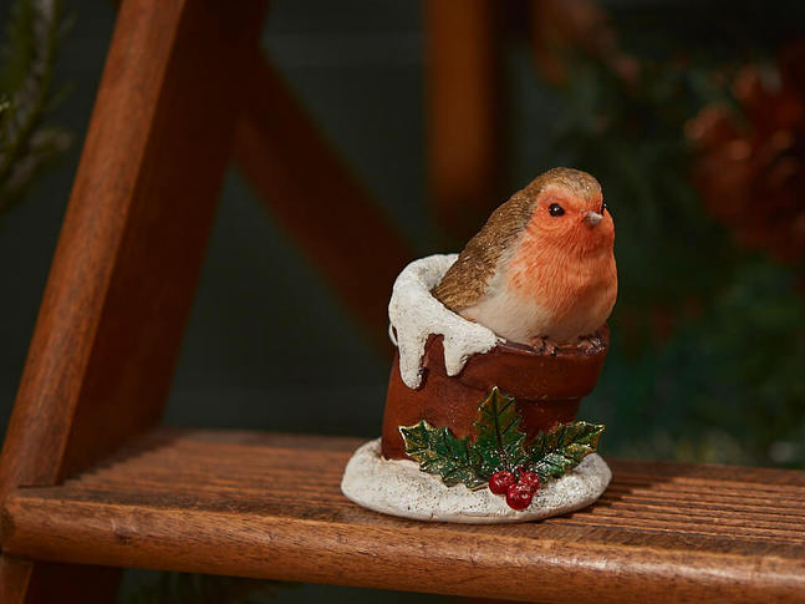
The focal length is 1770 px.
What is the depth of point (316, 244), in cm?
74.3
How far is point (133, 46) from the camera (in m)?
0.497
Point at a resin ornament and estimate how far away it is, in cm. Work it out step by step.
Pixel: (499, 366)
Endpoints: (437, 518), (576, 172)
Size in the image = sqrt((576 - 437)**2 + (518 - 172)**2) = 373 px
Actual size ~ 9.8 cm
Depth = focal length * actual size / size in the image = 1770 * 9.8 / 373 = 46.5 cm
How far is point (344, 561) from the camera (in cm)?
44.9
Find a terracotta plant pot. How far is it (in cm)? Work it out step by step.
Pixel: (487, 371)
Endpoints: (385, 409), (604, 361)
Size in the image = sqrt((604 - 385)**2 + (409 - 361)**2) = 224 px
Actual size ~ 6.0 cm
Depth = focal length * actual size / size in the image = 1770 * 6.0 / 224 = 47.4 cm
